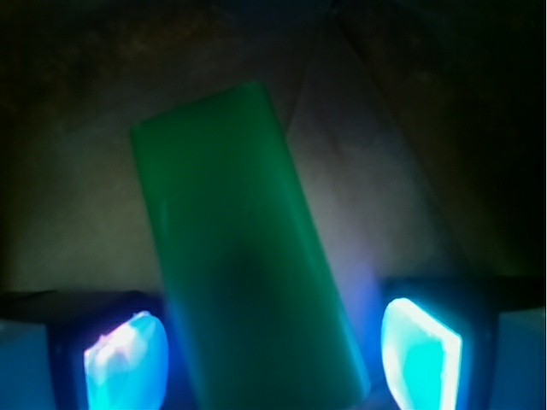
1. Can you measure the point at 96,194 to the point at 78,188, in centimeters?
Straight line: 0.5 centimeters.
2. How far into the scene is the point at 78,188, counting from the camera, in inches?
It's roughly 2.9 inches from the lens.
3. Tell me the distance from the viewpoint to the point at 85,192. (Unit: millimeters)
It's 73 millimeters away.
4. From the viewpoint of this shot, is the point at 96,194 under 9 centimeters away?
Yes.
